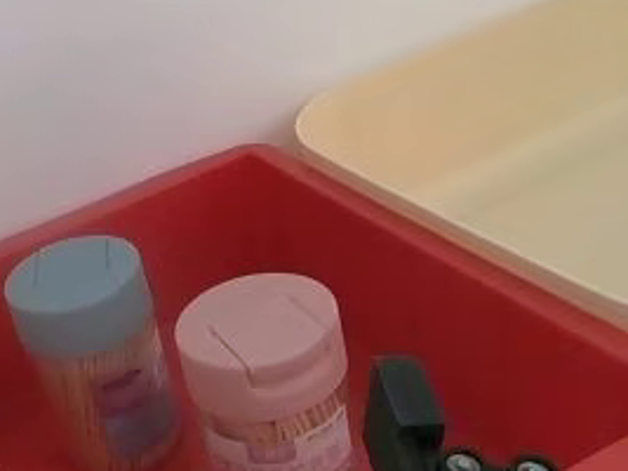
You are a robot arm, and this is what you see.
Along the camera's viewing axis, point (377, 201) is 37cm out.
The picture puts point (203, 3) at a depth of 40cm.
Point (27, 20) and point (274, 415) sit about 19cm from each other.
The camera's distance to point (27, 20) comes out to 36cm.
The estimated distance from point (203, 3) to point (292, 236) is 11cm.
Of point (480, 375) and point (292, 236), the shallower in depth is point (480, 375).
